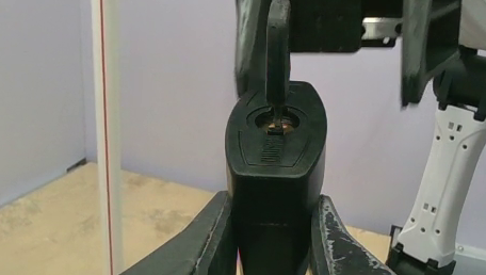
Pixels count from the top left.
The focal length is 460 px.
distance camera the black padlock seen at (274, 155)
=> 11.7 cm
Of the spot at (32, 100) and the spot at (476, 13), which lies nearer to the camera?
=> The spot at (476, 13)
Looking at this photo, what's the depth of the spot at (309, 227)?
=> 12.1 cm
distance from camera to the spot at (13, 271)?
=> 74.2 cm
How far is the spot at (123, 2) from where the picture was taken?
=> 98.4 cm
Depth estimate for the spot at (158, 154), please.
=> 107.1 cm
